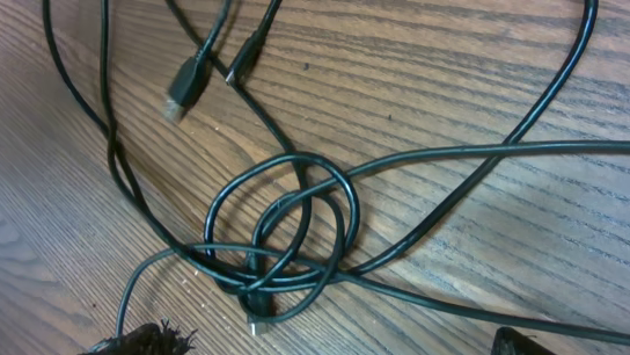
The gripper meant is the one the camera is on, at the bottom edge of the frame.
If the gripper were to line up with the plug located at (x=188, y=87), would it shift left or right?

Looks like left.

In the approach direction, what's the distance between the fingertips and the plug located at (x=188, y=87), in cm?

Around 16.7 centimeters forward.

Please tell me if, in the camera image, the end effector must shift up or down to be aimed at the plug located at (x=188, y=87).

Nudge it up.

